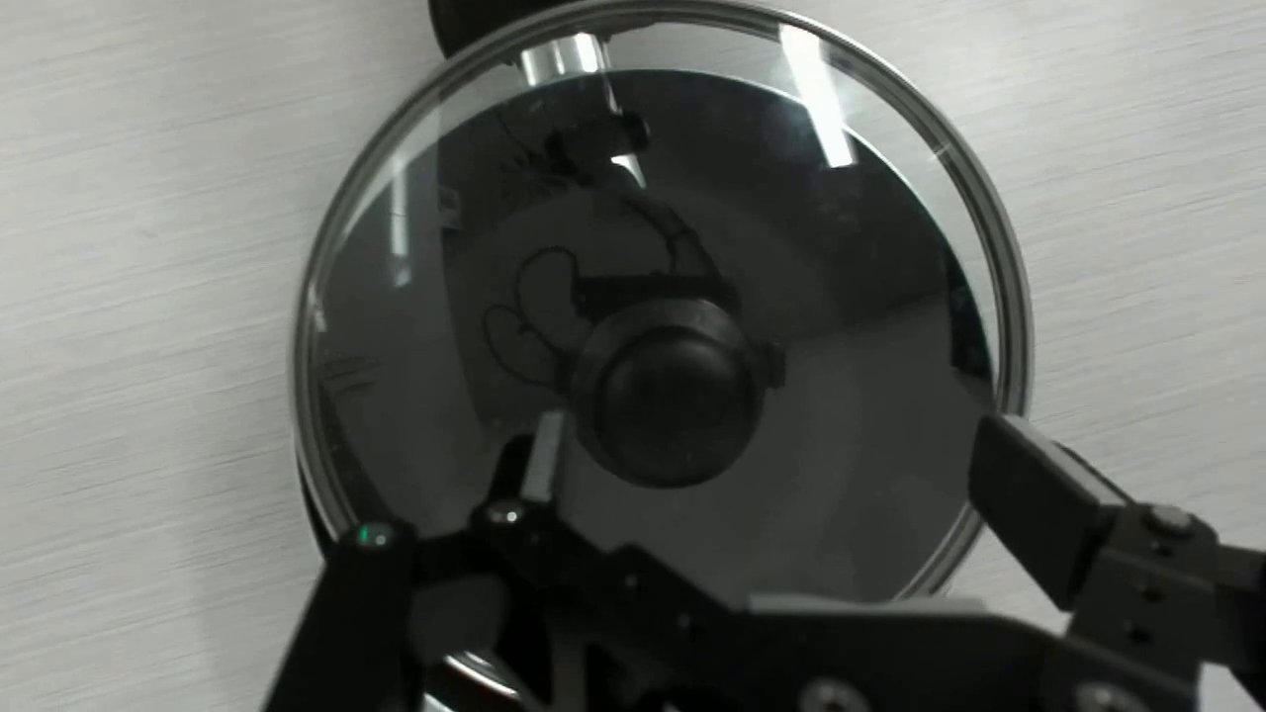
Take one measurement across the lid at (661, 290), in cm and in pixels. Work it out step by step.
Actual span: about 24.1 cm
Edges: (320, 230), (1031, 356)
Span in the image = sqrt((1031 - 320)^2 + (356 - 230)^2) = 722 px
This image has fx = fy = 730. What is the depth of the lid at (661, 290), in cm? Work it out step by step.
Depth = focal length * actual span / span in the image = 730 * 24.1 / 722 = 24.4 cm
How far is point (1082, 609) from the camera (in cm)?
8.9
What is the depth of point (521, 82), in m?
0.240
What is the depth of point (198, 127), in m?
0.350
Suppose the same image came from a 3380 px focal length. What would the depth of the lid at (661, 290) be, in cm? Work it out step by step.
Depth = focal length * actual span / span in the image = 3380 * 24.1 / 722 = 112.8 cm
